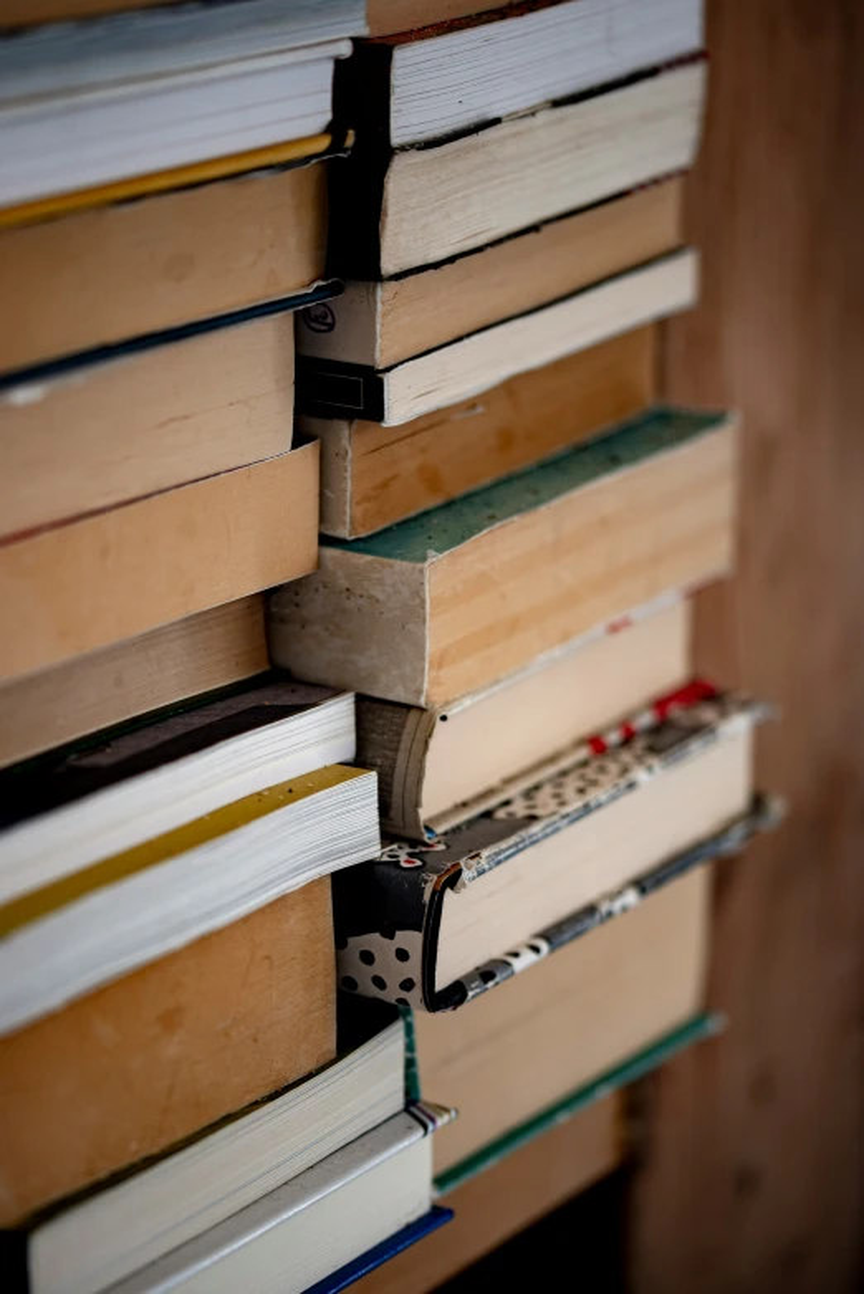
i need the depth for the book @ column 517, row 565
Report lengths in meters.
The book @ column 517, row 565 sits about 0.711m away.

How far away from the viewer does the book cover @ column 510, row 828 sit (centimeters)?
The depth is 71.0cm.

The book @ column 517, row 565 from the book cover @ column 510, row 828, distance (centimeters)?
I get 7.0cm.

